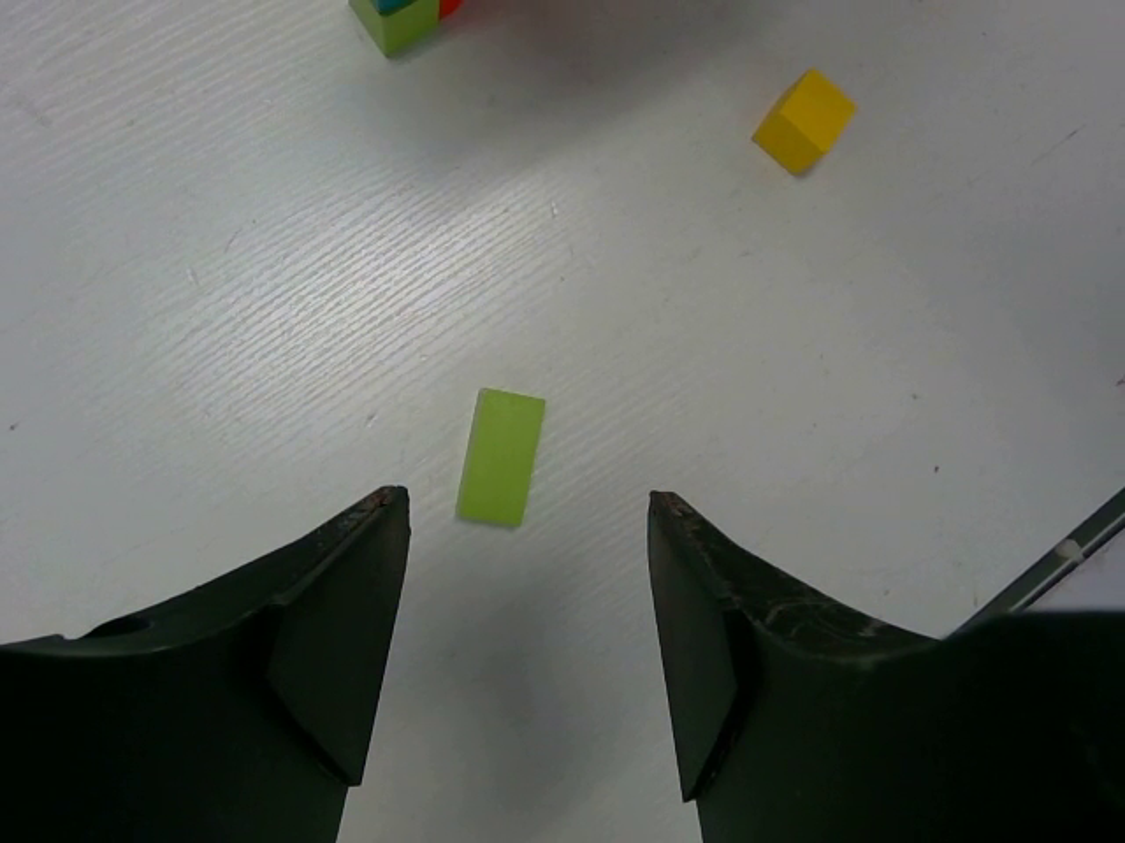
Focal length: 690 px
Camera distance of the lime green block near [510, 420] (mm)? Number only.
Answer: 263
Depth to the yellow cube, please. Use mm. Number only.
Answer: 271
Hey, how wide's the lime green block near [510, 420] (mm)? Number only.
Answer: 25
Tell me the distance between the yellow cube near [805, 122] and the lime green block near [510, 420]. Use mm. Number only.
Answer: 166
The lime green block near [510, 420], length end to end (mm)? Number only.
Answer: 49
